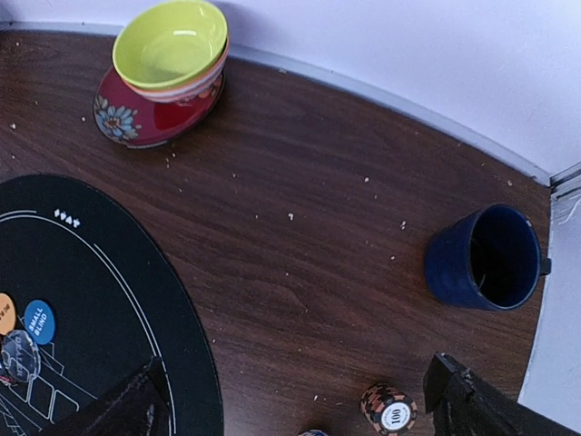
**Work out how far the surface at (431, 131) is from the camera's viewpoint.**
Approx. 329 millimeters

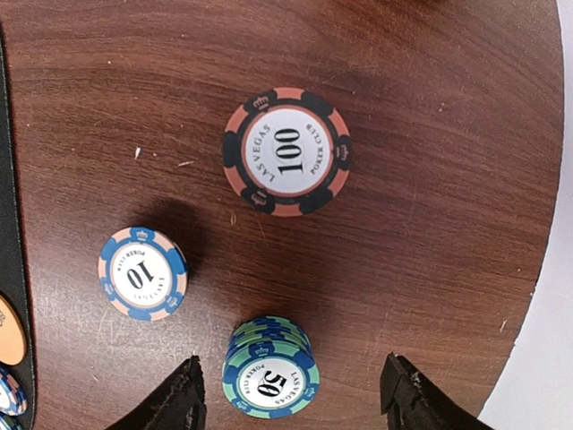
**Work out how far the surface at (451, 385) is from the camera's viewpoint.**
Approx. 153 millimeters

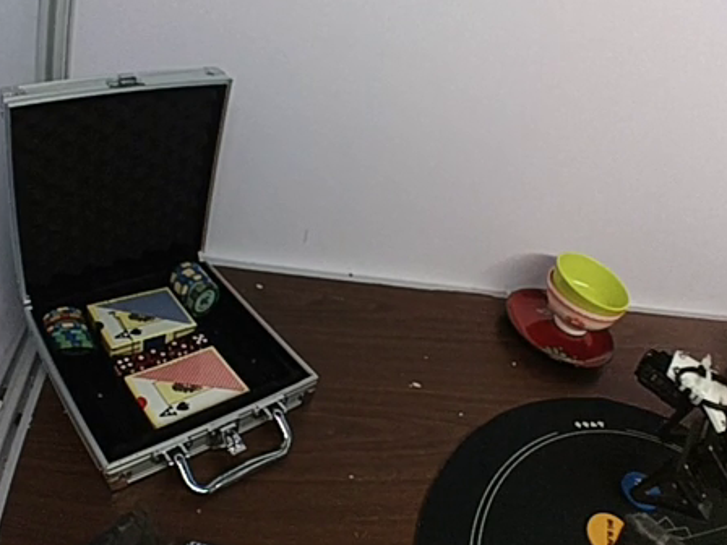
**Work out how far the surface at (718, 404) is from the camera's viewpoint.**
Approx. 398 millimeters

